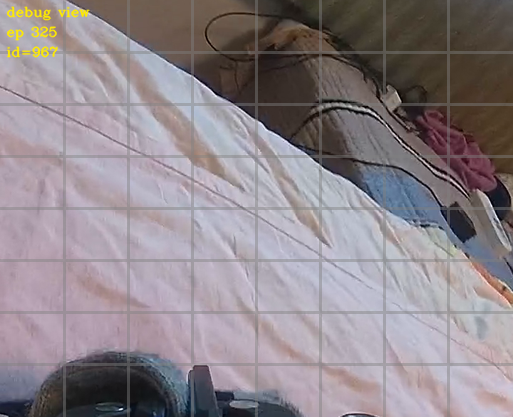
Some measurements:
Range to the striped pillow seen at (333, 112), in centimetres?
90.7
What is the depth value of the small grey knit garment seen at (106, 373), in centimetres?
13.0
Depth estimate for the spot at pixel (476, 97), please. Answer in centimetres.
142.4
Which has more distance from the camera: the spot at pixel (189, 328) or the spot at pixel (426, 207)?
spot at pixel (426, 207)
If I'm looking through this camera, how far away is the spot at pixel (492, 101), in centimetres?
144.5
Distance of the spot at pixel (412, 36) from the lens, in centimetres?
125.5
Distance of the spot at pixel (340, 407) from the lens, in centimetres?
28.7
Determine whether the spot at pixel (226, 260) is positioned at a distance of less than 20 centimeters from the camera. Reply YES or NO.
NO.
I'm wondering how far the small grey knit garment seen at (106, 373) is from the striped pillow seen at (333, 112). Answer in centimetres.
82.3
